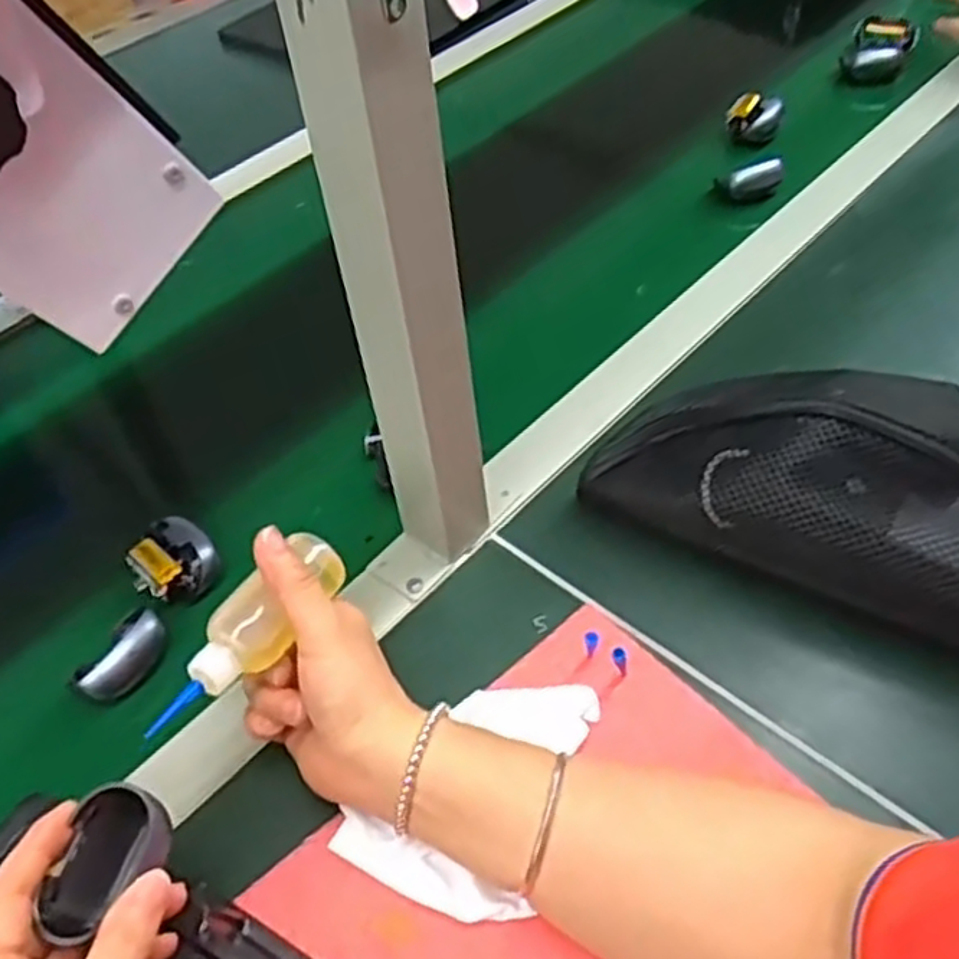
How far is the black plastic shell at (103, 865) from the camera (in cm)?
35.7
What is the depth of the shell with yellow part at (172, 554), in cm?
54.4
